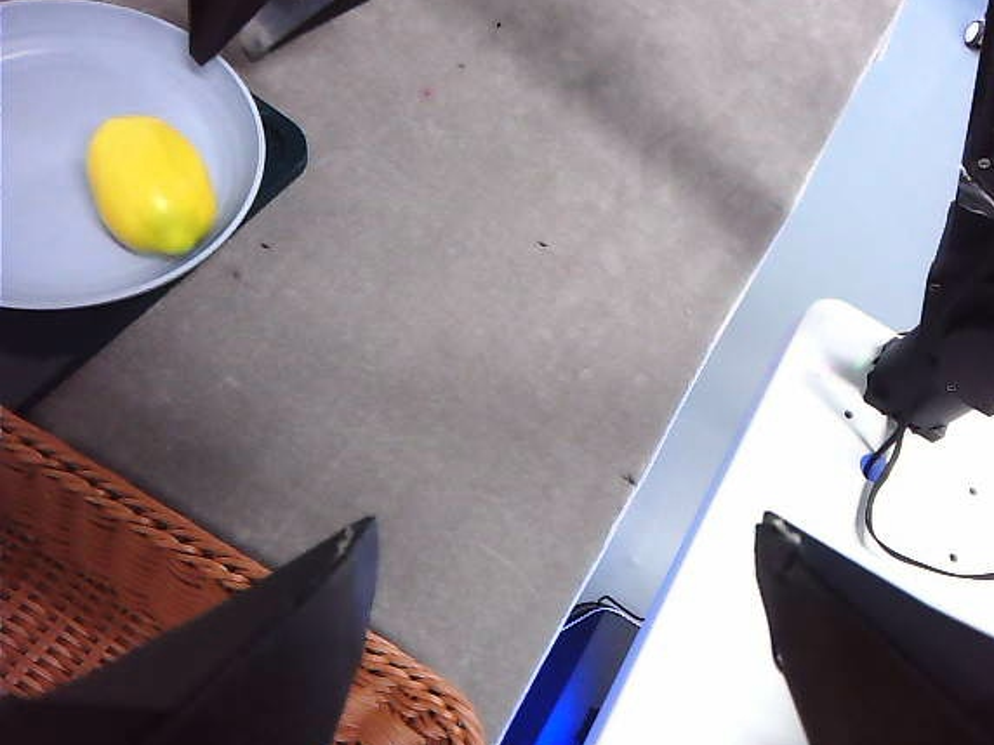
Prompt: How would you describe where the brown wicker basket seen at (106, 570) is, relative to the fingers, on all three gripper axes, in millimeters? Leave out the unit. Positive means right and down and forward.
Response: [-204, 129, 183]

Prompt: Does the lemon lie left or right of the jaws?
Response: left

Prompt: Is the lemon still farther away than 700 mm along the line the tool tip is pointing? Reply YES or NO.
Response: NO

